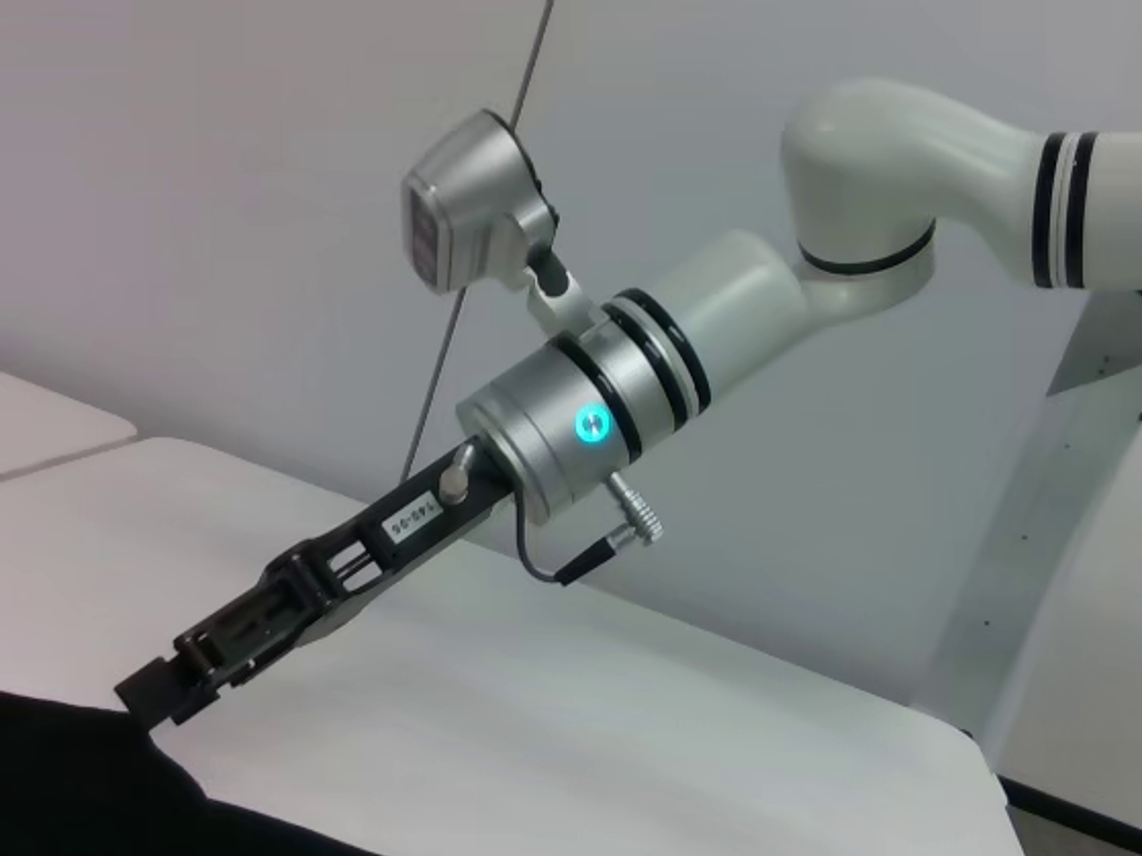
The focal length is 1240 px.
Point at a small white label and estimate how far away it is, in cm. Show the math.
Position in the image: (411, 519)
Opposite edges: (389, 533), (435, 502)
Size in pixels = √((435 - 389)² + (533 - 502)²) = 55 px
Actual size ≈ 2.1 cm
Distance = focal length · actual size / size in pixels = 1240 · 2.1 / 55 = 47.3 cm
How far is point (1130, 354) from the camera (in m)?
1.990
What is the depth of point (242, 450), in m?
0.852
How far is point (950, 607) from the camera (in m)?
0.838
